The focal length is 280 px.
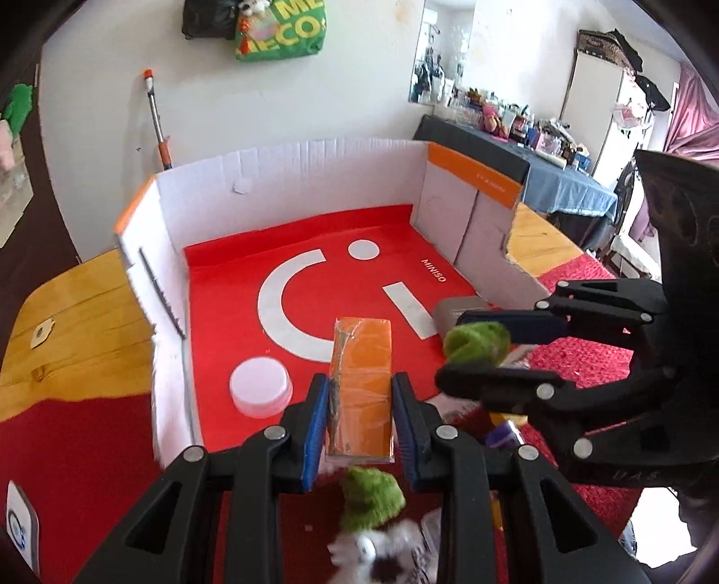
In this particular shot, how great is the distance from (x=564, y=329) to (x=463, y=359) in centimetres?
5.8

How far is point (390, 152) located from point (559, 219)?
6.009ft

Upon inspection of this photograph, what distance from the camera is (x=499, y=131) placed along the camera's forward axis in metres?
0.988

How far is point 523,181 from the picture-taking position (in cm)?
72.7

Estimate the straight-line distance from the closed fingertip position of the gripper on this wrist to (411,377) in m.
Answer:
0.065

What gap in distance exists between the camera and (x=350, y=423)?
0.346ft

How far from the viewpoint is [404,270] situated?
10.36 inches

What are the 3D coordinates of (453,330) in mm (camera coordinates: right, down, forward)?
(41, 9, 118)

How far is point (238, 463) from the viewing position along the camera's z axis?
0.204ft

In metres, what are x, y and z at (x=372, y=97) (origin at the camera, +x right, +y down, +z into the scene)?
(0.052, -0.948, 0.950)

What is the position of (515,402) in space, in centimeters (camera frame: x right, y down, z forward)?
(5.8, 3.4, 8.7)

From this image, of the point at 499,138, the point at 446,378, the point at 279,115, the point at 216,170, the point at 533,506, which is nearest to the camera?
the point at 533,506

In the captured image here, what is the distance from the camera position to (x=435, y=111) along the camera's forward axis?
1.074 m

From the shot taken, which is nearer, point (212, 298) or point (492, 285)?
point (212, 298)

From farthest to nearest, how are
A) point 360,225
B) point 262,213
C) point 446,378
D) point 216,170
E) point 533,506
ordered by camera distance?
point 360,225
point 262,213
point 216,170
point 446,378
point 533,506

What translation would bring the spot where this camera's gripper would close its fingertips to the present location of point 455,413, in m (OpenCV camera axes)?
(0.064, 0.034, 0.038)

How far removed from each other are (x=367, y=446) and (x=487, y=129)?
1421 millimetres

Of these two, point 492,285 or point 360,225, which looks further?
point 360,225

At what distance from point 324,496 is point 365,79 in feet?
4.353

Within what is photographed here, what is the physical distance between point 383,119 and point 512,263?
1.200 metres

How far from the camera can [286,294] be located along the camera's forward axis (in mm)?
229

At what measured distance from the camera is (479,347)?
108 mm

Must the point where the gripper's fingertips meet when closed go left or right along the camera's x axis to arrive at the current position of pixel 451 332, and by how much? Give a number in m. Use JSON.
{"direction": "right", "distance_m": 0.041}

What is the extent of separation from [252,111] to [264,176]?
97.7cm

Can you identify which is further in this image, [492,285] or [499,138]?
[499,138]

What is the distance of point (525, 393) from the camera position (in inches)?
3.44

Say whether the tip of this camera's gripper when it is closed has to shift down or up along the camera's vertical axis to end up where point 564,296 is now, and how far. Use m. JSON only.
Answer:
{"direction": "up", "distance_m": 0.043}
